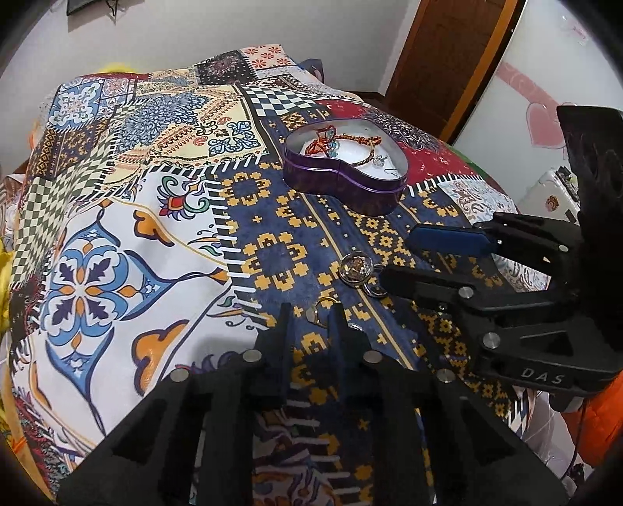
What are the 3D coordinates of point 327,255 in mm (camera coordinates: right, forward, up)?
(10, 154, -3)

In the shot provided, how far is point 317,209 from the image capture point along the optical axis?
0.176 metres

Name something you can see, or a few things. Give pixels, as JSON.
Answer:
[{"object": "small gold ring", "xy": [325, 306]}]

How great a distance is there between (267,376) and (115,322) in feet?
0.273

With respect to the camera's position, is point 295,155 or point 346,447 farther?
point 295,155

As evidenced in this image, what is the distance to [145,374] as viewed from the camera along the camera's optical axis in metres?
0.071

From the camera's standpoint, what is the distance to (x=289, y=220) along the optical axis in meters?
0.168

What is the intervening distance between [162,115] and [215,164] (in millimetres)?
128

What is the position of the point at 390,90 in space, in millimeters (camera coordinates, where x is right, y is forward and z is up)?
(693, 1694, 1419)

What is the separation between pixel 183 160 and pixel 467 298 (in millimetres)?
227

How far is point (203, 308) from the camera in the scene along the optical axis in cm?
10.6

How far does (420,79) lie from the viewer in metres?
1.391

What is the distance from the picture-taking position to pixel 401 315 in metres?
0.134

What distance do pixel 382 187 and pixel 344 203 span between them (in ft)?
0.120

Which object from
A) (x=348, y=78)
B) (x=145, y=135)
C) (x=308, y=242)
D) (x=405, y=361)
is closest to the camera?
(x=405, y=361)

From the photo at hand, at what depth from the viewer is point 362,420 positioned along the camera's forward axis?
9.0cm

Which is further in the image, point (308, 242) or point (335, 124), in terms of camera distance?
point (335, 124)

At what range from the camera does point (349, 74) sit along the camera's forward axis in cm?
151.4
